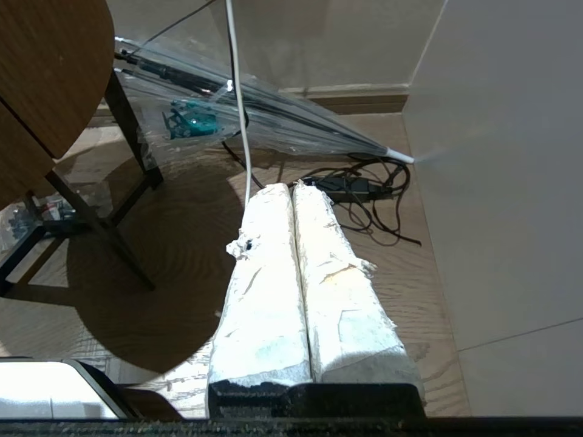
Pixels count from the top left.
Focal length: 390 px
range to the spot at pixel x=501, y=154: 53.0 cm
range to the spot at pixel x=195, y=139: 70.5 cm
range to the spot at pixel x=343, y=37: 71.0 cm
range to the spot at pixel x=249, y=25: 66.5 cm
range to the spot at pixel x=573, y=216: 41.5 cm
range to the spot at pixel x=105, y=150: 81.8 cm
